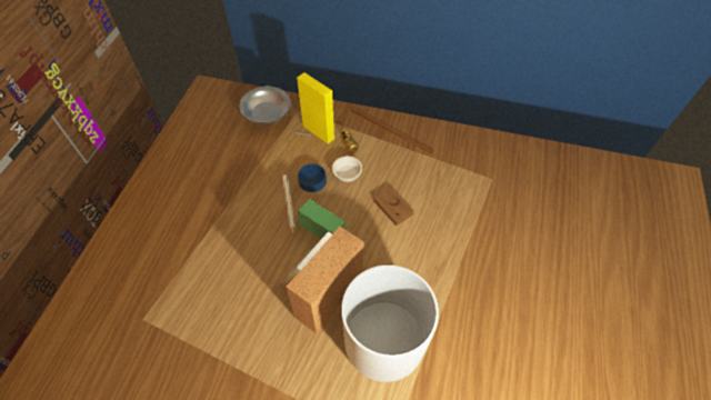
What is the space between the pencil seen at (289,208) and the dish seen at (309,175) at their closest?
about 0.8 in
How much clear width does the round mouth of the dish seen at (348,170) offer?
about 2.1 in
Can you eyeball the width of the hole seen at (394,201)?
about 0.8 in
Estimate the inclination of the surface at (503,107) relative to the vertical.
about 0 degrees
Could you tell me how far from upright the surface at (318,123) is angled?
about 0 degrees
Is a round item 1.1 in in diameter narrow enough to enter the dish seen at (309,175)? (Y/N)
Y
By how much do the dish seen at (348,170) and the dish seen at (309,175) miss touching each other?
about 0.6 in
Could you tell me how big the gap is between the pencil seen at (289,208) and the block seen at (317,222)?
about 0.4 in
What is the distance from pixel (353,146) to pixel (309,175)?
about 4.3 in
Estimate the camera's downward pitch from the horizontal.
about 56 degrees
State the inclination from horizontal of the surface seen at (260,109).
about 1 degree
